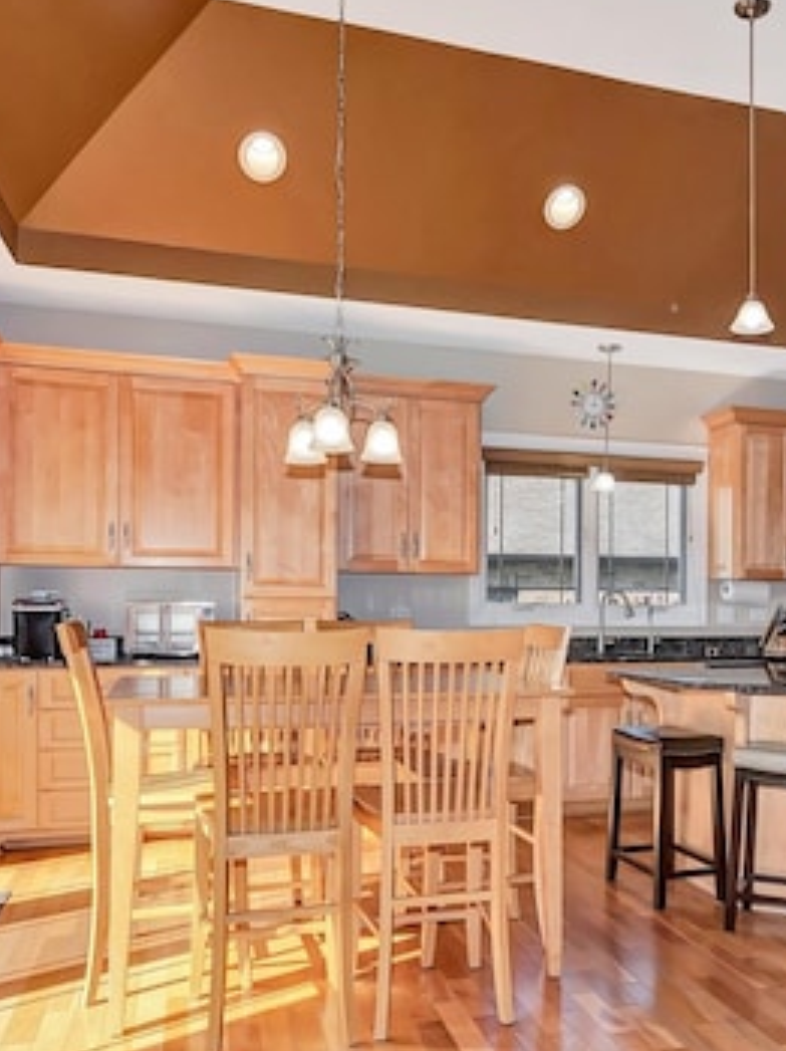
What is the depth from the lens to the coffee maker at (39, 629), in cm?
489.5
